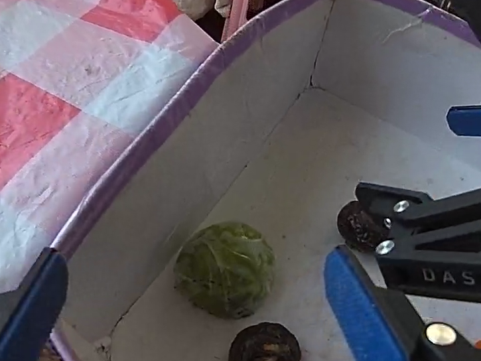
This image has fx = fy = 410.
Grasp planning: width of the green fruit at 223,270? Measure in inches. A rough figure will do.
2 inches
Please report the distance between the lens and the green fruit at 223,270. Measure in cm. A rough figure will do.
22 centimeters
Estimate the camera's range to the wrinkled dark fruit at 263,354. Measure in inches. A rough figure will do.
8 inches
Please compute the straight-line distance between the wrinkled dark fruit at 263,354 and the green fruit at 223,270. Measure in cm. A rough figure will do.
5 centimeters
